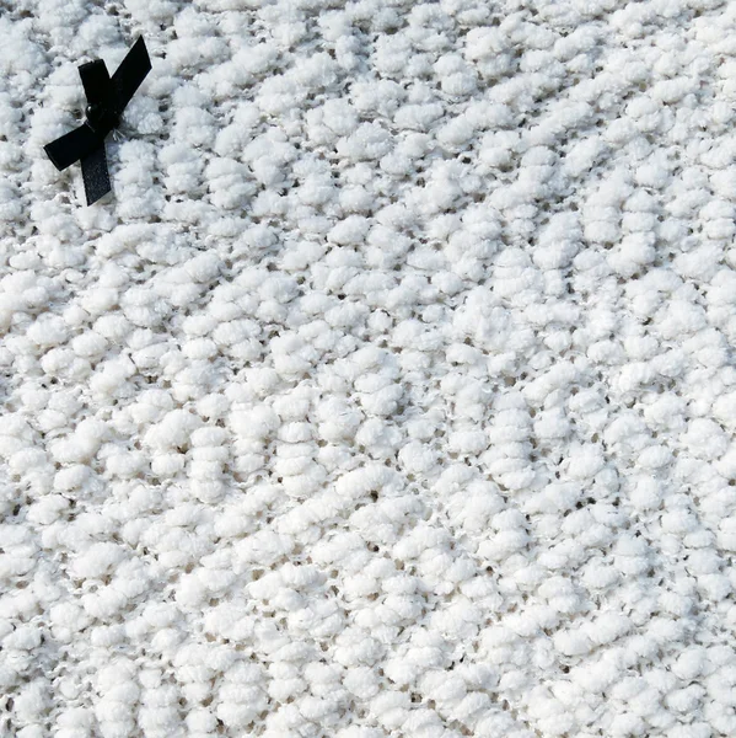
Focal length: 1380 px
The ribbon tail at pixel column 130, row 74 — how wide is it in reality? 0.2in
Measure longest side of the ribbon tail at pixel column 130, row 74. 0.6in
Estimate depth: the ribbon tail at pixel column 130, row 74. 9.9in
Along whichever side is longest, how long is the black ribbon bow at pixel column 100, row 118? 1.3in
